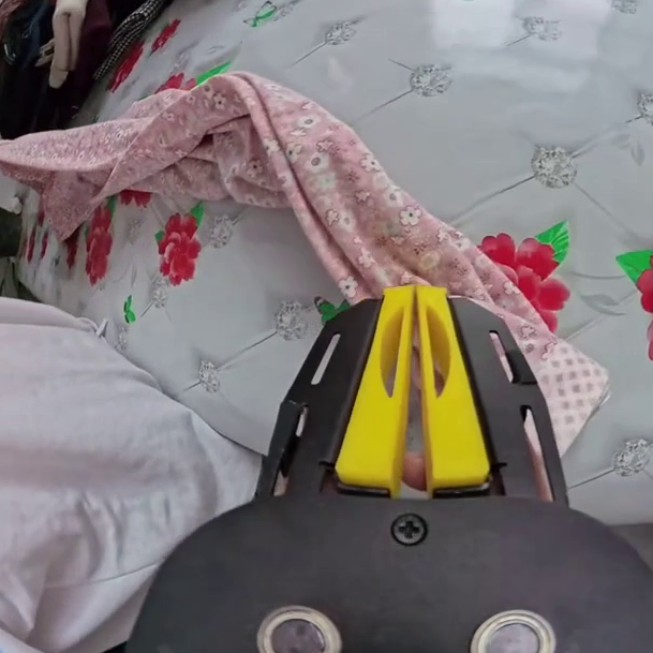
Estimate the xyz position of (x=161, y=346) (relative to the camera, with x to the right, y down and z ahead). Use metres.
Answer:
(-0.197, 0.027, 0.339)

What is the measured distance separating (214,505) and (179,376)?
14.1 cm

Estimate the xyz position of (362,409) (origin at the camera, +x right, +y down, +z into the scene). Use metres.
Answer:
(0.009, 0.021, 0.075)

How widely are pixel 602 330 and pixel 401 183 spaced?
0.18 m

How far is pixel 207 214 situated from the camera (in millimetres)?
290

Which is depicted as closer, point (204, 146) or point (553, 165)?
point (553, 165)

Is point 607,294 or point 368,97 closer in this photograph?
point 607,294

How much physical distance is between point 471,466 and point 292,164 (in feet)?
0.63

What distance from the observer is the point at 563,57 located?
12.4 cm

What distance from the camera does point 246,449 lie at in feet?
0.99

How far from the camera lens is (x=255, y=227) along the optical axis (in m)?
0.26

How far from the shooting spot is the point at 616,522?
0.14 m

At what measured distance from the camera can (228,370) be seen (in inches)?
11.36

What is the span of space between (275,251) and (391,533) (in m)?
0.24

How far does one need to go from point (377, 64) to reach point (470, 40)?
0.08 metres

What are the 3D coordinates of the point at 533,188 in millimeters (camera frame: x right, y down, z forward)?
(138, -94, 157)

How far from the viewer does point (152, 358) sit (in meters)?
0.35

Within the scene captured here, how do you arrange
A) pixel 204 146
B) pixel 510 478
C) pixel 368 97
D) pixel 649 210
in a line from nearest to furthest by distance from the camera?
pixel 510 478
pixel 649 210
pixel 368 97
pixel 204 146

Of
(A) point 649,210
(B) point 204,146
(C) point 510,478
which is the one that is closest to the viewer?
(C) point 510,478

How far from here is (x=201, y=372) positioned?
0.31 m

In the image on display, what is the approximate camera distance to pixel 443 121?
178 millimetres

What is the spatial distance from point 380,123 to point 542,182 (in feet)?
0.43

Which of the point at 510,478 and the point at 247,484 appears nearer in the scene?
the point at 510,478
